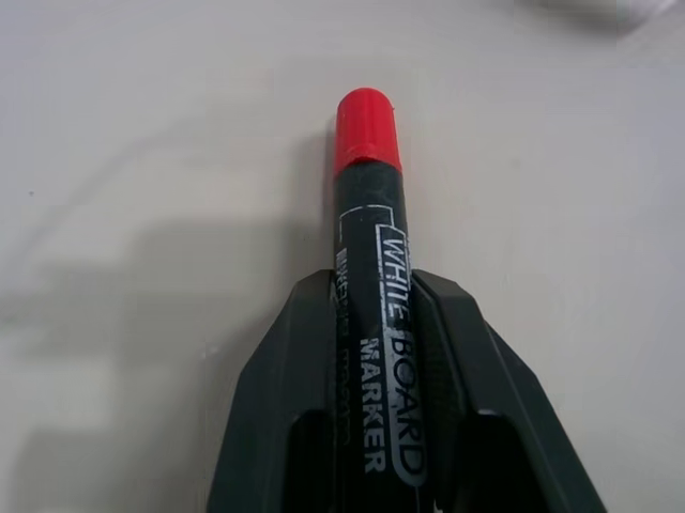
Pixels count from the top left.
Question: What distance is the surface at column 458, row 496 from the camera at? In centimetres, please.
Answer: 6.3cm, roughly.

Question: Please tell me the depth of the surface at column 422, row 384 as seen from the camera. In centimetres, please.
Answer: Depth: 7.5cm.

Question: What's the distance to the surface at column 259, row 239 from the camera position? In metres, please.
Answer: Maybe 0.110m.

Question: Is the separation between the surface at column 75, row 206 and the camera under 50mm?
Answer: No.

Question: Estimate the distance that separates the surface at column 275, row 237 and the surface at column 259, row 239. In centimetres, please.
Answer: It's about 0.4cm.

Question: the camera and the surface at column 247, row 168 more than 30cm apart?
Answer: No.

